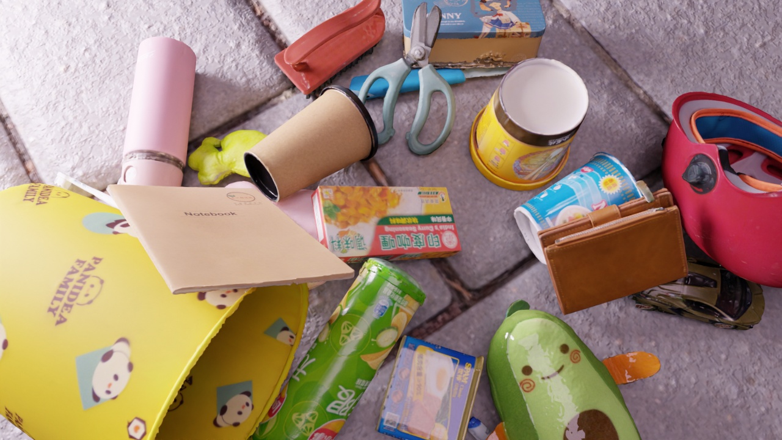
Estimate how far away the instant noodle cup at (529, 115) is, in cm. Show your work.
Opposite edges: (569, 67), (492, 182)
Actual size across the view: about 15.5 cm
Size in pixels = sqrt((569 - 492)^2 + (182 - 67)^2) = 138 px
Focal length: about 560 px
Depth = focal length * actual size / size in pixels = 560 * 15.5 / 138 = 62.9 cm
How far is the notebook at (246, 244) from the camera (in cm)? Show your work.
Opposite edges: (108, 187), (353, 274)
Actual size across the view: about 22.6 cm
Size in pixels = sqrt((353 - 108)^2 + (274 - 187)^2) = 260 px
Depth = focal length * actual size / size in pixels = 560 * 22.6 / 260 = 48.7 cm
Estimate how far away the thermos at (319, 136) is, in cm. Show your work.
Opposite edges: (261, 192), (366, 108)
Actual size across the view: about 14.6 cm
Size in pixels = sqrt((366 - 261)^2 + (192 - 108)^2) = 134 px
Depth = focal length * actual size / size in pixels = 560 * 14.6 / 134 = 61.0 cm
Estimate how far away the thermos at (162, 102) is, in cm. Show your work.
Opposite edges: (169, 37), (150, 185)
Actual size across the view: about 17.1 cm
Size in pixels = sqrt((169 - 150)^2 + (185 - 37)^2) = 149 px
Depth = focal length * actual size / size in pixels = 560 * 17.1 / 149 = 64.3 cm
